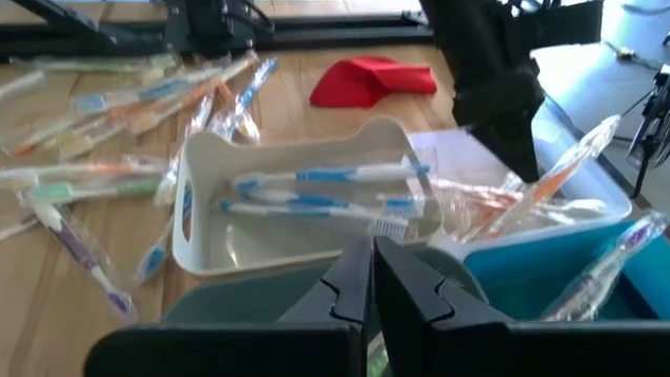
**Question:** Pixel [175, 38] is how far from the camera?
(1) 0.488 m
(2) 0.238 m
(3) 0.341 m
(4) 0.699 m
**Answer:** (1)

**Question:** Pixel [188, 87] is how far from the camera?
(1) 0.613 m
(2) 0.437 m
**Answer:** (2)

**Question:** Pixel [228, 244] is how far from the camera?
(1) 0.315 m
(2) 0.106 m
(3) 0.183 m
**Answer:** (1)

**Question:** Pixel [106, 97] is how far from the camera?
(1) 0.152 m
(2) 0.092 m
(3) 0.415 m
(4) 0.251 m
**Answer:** (3)

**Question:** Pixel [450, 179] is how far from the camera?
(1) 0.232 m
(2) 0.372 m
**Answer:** (2)

